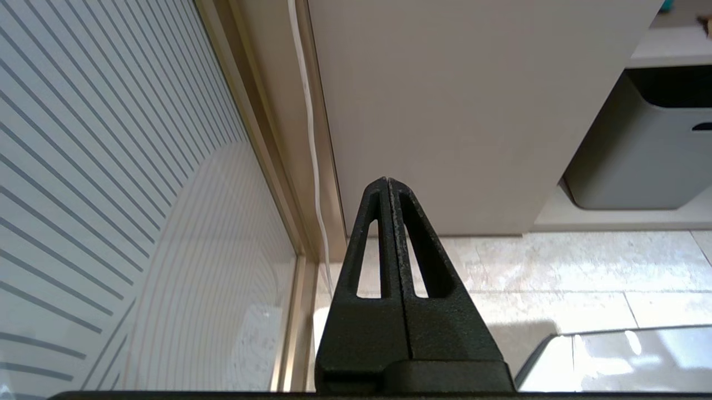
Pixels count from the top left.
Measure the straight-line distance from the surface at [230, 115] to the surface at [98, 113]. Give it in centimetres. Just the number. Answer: 18.3
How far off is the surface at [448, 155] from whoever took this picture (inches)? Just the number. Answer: 23.6
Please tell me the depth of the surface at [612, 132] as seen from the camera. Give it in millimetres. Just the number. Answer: 648
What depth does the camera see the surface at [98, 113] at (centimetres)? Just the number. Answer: 20.6
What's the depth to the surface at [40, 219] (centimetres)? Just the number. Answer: 17.1
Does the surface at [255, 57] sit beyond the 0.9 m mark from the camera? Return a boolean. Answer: false
